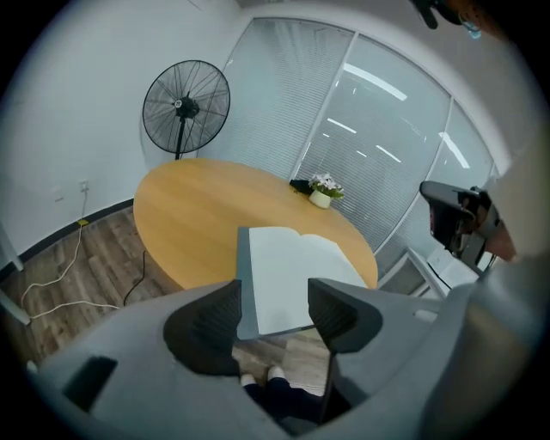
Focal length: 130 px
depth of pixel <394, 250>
1.055 m
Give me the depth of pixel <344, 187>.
1.010 m
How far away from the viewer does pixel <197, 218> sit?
0.251 m
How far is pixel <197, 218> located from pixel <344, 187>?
1.091 m
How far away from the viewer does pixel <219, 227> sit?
0.259 m
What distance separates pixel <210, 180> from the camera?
0.438 m
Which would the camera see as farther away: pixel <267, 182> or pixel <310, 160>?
pixel <310, 160>
